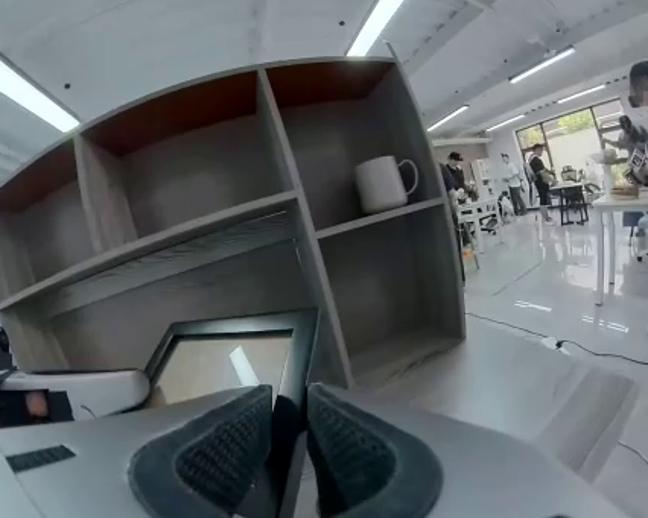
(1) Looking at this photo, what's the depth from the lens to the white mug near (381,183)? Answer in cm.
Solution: 39.1 cm, roughly.
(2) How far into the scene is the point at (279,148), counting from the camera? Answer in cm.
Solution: About 32.6 cm from the camera.
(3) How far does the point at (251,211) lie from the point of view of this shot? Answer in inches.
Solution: I'd say 12.5 in.
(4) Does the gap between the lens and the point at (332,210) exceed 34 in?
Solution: No
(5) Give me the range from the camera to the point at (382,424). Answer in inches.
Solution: Its depth is about 2.6 in.
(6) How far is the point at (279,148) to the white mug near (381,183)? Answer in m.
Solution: Just about 0.181 m.
